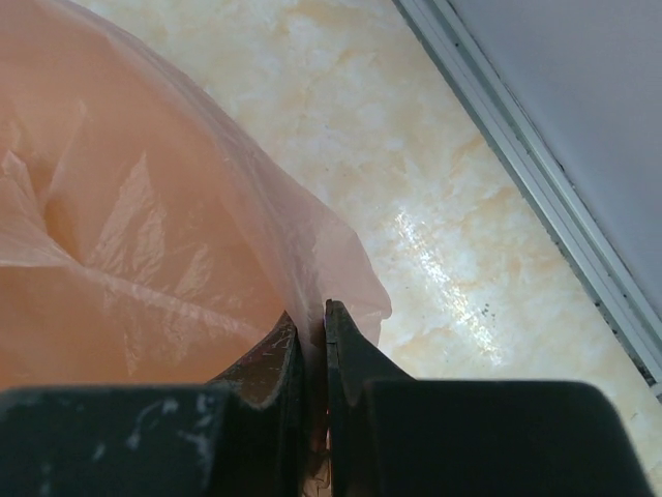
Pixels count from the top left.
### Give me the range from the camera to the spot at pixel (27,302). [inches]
Approximately 9.5 inches.

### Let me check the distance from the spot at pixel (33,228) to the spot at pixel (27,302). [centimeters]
Close to 4.5 centimeters.

